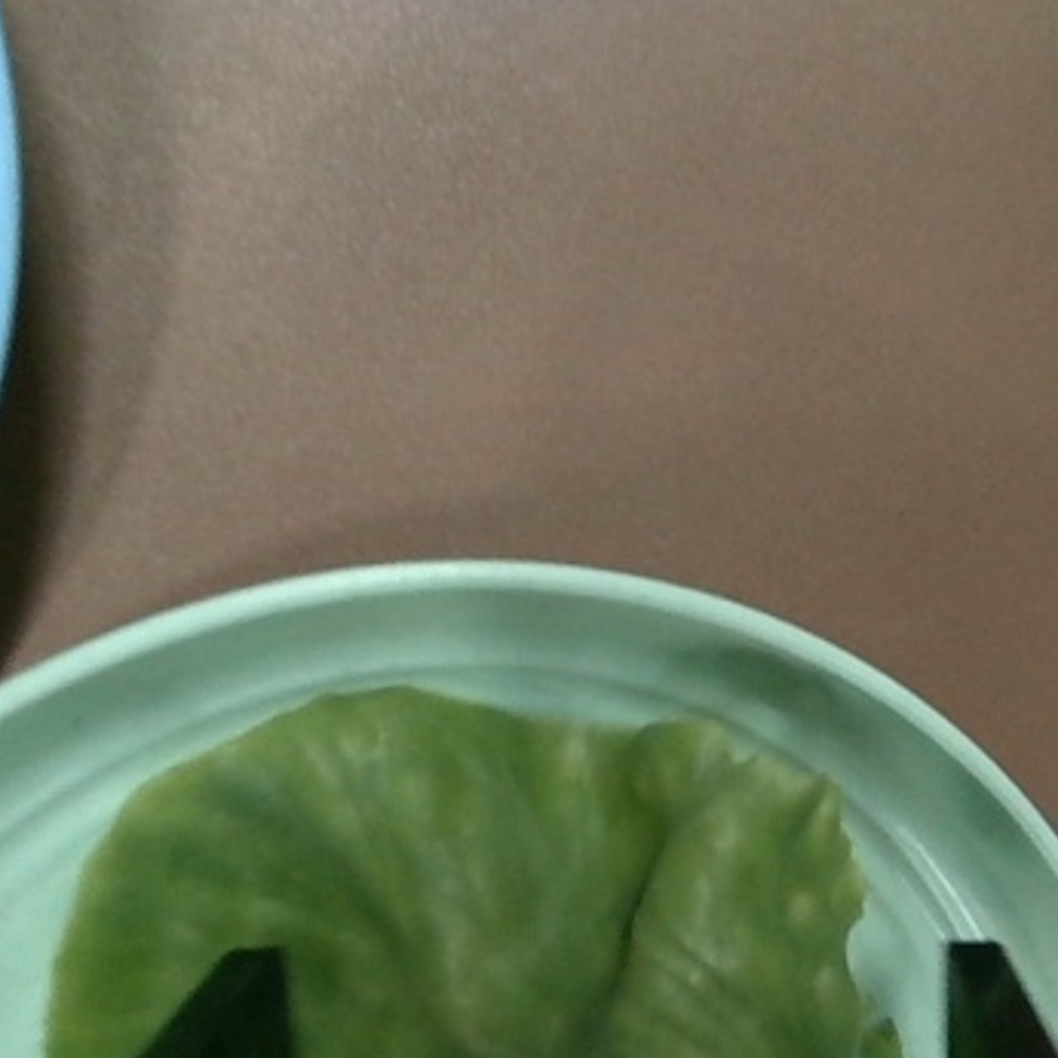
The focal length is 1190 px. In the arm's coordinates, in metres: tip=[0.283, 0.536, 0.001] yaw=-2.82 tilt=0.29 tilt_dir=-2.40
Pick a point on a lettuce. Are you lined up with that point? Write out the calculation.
Lettuce: pixel (495, 976)
Spot straight below the gripper: (619, 964)
Error right in the picture ≈ -0.018 m
Error up in the picture ≈ 0.008 m
Picture right, in the arm's axes = (cos(yaw), sin(yaw)) = (cos(-2.82), sin(-2.82)) = (-0.949, -0.316)
Picture up, in the arm's axes = (-sin(yaw), cos(yaw)) = (0.316, -0.949)
Move = error right × picture right + error up × picture up = -0.018 × (-0.949, -0.316) + 0.008 × (0.316, -0.949) = (0.020, -0.002) m
Goal = tip + move = (0.283, 0.536) + (0.020, -0.002) = (0.303, 0.534) m
Length of the move = √(0.020² + (-0.002)²) = 0.02010 m
Lined up (within 0.02 m)? 0.02010 ≥ 0.02, so no
